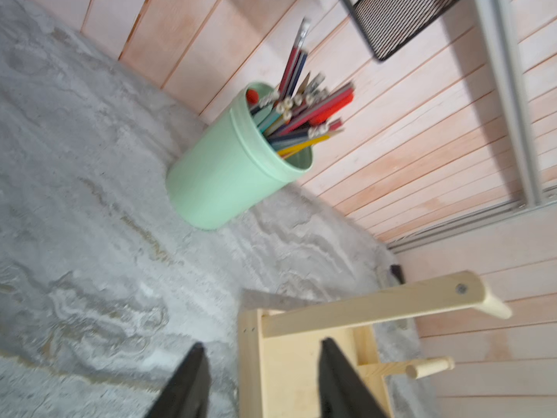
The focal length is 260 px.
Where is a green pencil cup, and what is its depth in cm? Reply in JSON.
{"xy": [231, 170], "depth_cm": 26.1}
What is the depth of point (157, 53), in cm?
35.3
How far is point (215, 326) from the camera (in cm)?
30.1
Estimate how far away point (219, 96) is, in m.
0.411
